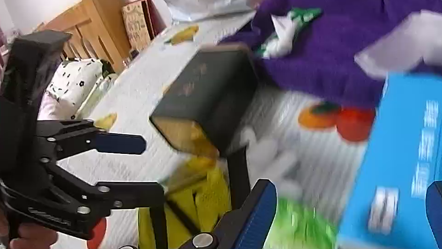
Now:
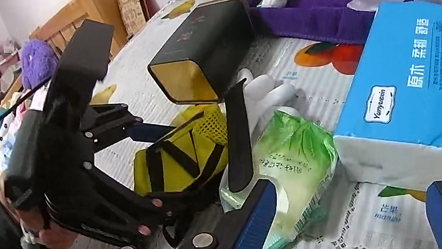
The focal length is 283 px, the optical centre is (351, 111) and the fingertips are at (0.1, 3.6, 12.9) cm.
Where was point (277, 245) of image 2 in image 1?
out of view
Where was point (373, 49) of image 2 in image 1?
[380, 139]
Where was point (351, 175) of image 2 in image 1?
out of view
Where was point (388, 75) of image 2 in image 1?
[392, 175]
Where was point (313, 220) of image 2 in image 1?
out of view
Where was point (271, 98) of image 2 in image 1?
[273, 169]
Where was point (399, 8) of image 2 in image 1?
[408, 84]
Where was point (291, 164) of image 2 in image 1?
out of view
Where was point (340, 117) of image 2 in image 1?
[343, 210]
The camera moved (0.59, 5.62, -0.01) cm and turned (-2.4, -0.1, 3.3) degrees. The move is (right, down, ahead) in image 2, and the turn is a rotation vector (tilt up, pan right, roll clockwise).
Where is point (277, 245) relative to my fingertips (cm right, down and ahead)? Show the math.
Match in image 1: out of view, so can't triangulate
Depth by eye ≈ 16.5 cm
Right of the camera ≈ -4.8 cm
Down from the camera ≈ 8.7 cm
Offset = (right, down, depth) - fingertips = (-4.8, 8.7, 16.5) - (0.1, 3.6, 12.9) = (-4.9, 5.1, 3.6) cm
Between the fingers? no
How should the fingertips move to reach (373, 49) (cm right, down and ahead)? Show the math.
Match in image 1: (380, 139)
Lens distortion: small
Without the rotation = (380, 139) rotated by (2.4, 0.1, -3.3) degrees = (382, 125)
Disparity in y = 125 - 49 = 76 px
Pixels from centre = 125 - 111 = 14 px
Depth = (focal length * move down - pixels from centre * move ahead) / disparity = (283 * 5.62 - 14 * (-0.01)) / 76 = (1590.46 - (-0.14)) / 76 = 1590.6 / 76 = 20.9 cm
Right of the camera = (x - centre x) * depth / focal length = (373 - 351) * 20.9 / 283 = 1.6 cm
Down from the camera = (y - centre y) * depth / focal length = (49 - 111) * 20.9 / 283 = -4.6 cm
Offset = (right, down, depth) - fingertips = (1.6, -4.6, 20.9) - (0.1, 3.6, 12.9) = (1.5, -8.2, 8.0) cm
Between the fingers? no
